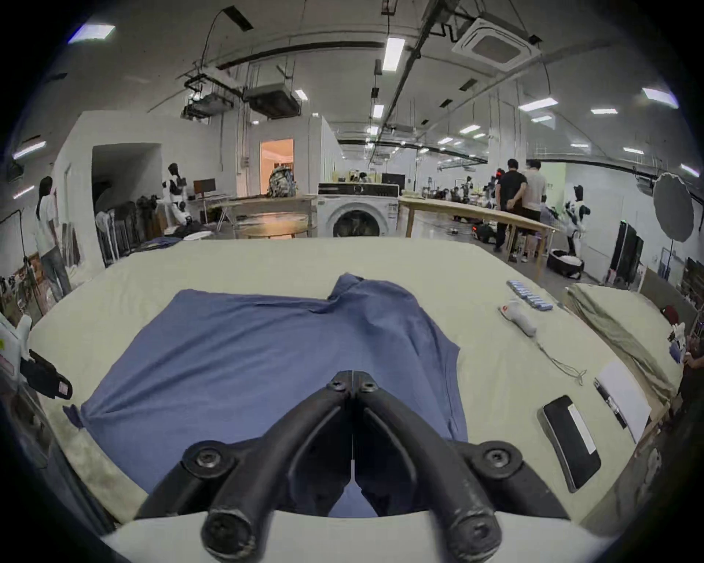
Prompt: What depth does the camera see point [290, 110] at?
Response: Roughly 4.46 m

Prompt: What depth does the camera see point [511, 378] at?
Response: Roughly 0.26 m

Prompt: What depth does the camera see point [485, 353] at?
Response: Roughly 0.32 m

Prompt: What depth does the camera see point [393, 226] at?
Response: Roughly 1.50 m

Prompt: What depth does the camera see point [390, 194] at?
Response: Roughly 1.39 m

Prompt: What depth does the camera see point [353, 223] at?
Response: Roughly 1.54 m

